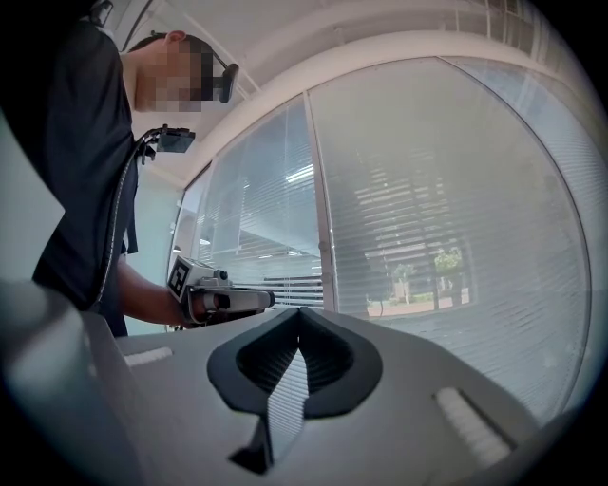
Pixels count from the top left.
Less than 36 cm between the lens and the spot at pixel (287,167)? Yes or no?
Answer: No.
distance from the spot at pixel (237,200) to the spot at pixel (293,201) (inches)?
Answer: Roughly 16.3 in in a straight line.
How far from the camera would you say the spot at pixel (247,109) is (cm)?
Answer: Approximately 123.5 cm.
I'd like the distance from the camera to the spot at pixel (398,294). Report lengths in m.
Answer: Roughly 0.315 m from the viewpoint.
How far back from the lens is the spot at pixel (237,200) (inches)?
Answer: About 31.7 in from the camera.
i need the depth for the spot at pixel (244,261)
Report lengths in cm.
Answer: 65.0 cm or so.
